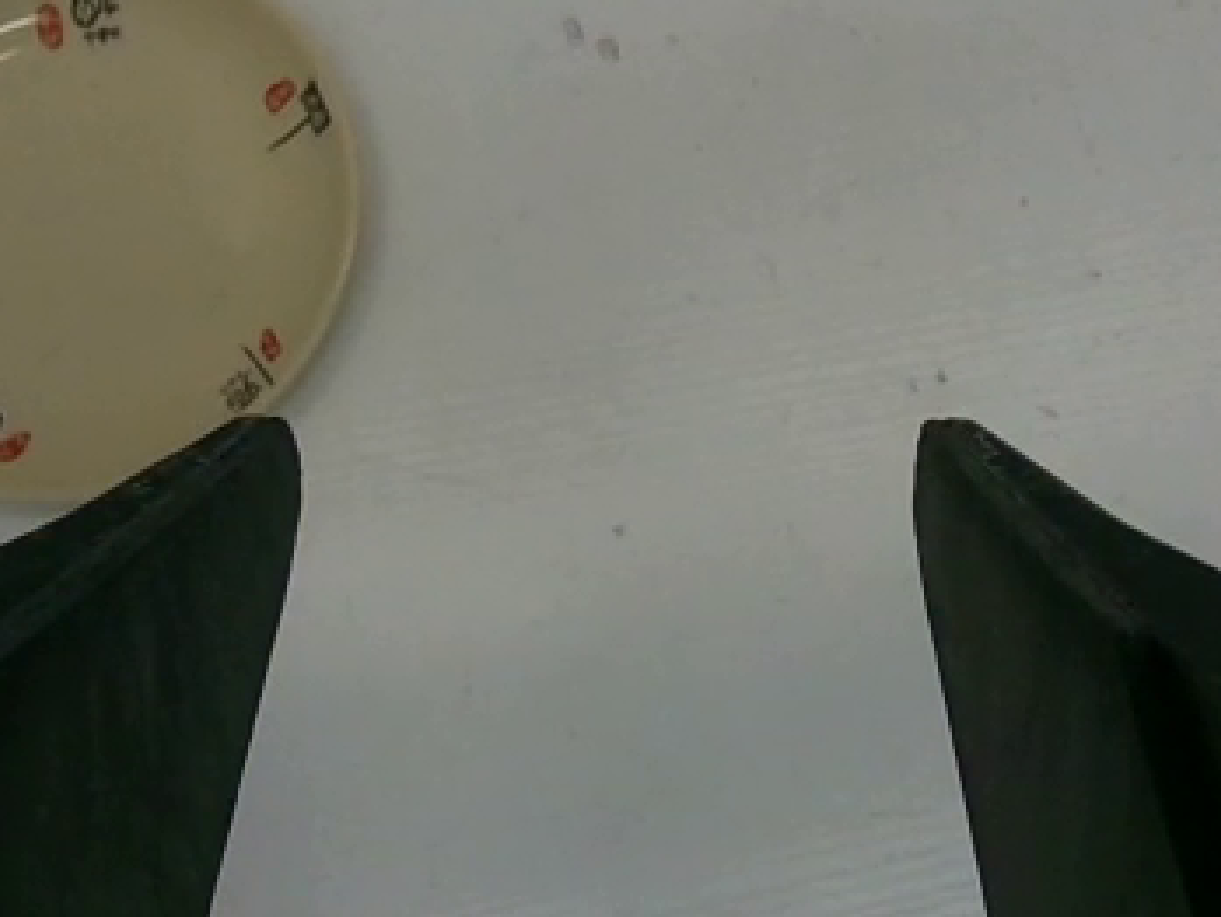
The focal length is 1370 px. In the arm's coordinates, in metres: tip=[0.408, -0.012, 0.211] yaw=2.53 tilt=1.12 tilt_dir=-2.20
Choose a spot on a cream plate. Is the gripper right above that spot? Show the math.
Cream plate: pixel (68, 211)
Where the gripper would land: (607, 554)
Error right in the picture: about -0.142 m
Error up in the picture: about 0.088 m
Picture right, in the arm's axes = (cos(yaw), sin(yaw)) = (cos(2.53), sin(2.53)) = (-0.819, 0.574)
Picture up, in the arm's axes = (-sin(yaw), cos(yaw)) = (-0.574, -0.819)
Move = error right * picture right + error up * picture up = -0.142 * (-0.819, 0.574) + 0.088 * (-0.574, -0.819) = (0.066, -0.154) m
Target = tip + move = (0.408, -0.012) + (0.066, -0.154) = (0.474, -0.166) m
Distance to move = sqrt(0.066^2 + (-0.154)^2) = 0.168 m
Lined up (within 0.02 m)? 0.168 >= 0.02, so no
